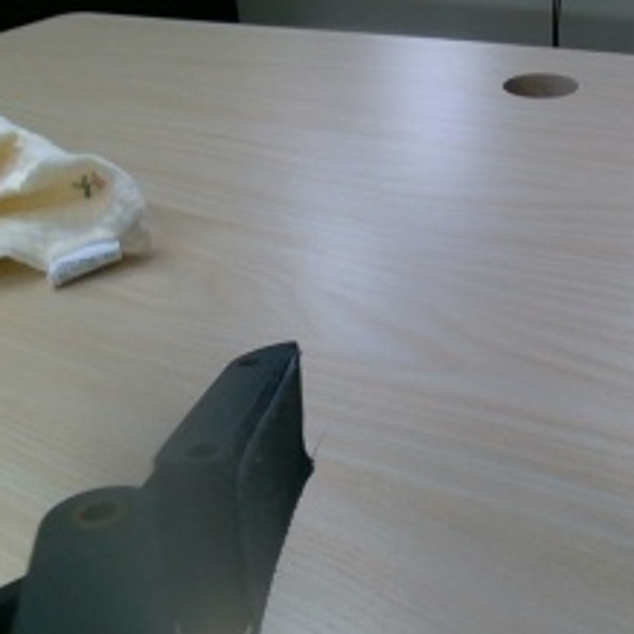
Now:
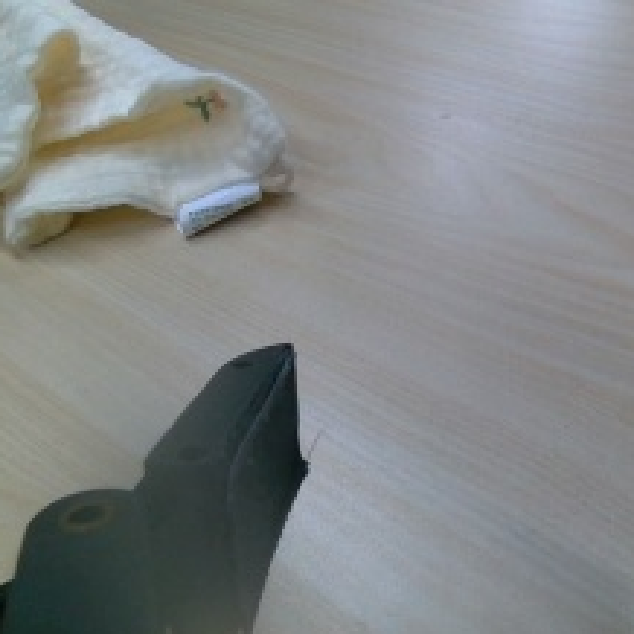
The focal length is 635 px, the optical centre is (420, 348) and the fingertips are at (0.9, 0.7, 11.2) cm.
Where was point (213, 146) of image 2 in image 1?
[88, 215]
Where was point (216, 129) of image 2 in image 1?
[93, 202]
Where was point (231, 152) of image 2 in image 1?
[100, 218]
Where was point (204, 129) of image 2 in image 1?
[83, 203]
